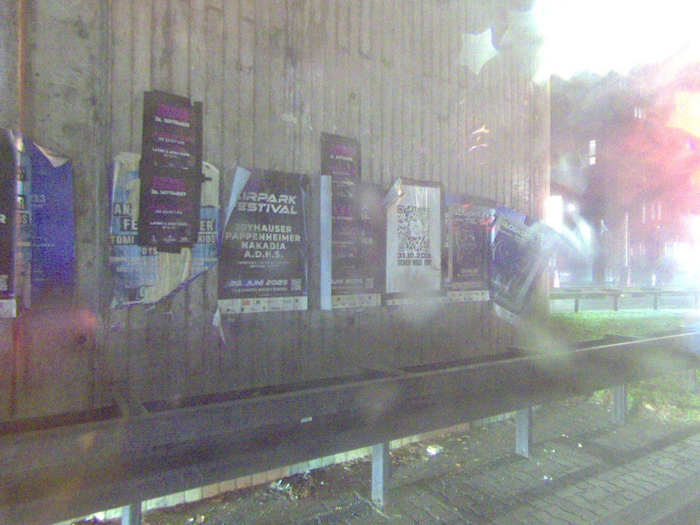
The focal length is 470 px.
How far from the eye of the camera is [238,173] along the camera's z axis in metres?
2.70

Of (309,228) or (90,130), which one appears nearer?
(90,130)

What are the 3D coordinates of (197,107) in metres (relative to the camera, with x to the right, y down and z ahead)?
(-0.86, -0.84, 2.57)

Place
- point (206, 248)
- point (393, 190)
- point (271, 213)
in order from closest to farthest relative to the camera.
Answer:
point (206, 248)
point (271, 213)
point (393, 190)

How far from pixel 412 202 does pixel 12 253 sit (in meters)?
2.52

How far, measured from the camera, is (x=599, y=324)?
385 inches

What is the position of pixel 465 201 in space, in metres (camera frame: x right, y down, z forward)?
(0.93, -0.47, 3.84)

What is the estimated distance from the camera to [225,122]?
8.74 feet

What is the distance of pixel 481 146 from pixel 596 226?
150 feet

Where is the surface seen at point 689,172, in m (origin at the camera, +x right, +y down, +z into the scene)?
(37.48, -9.59, 54.11)

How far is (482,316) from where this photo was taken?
4.02 m

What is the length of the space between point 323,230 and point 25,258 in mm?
1647

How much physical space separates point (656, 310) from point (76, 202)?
43.6 feet

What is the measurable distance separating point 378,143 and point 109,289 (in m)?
2.01

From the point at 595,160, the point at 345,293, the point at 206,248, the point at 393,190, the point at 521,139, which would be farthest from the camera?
the point at 595,160

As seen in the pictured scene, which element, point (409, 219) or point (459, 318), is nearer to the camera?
point (409, 219)

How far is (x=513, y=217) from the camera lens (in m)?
3.95

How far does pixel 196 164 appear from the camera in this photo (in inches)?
101

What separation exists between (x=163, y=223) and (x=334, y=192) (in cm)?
116

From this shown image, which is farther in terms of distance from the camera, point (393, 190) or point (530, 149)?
point (530, 149)

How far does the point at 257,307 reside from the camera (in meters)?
2.80

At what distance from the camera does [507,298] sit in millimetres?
4013

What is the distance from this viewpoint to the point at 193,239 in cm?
255
